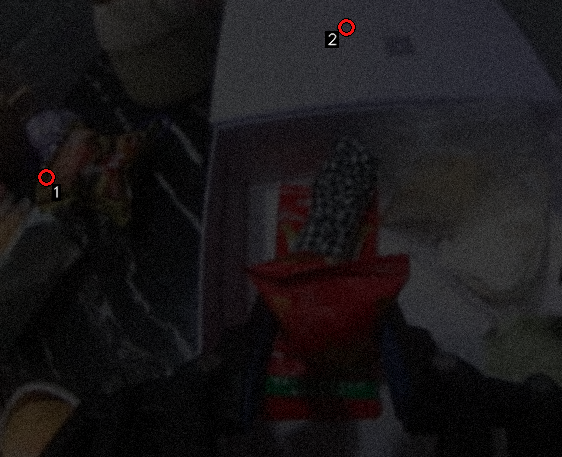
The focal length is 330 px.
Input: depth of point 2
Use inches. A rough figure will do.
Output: 7
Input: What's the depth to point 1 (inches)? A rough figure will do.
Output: 8
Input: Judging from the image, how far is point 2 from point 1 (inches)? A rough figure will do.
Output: 10
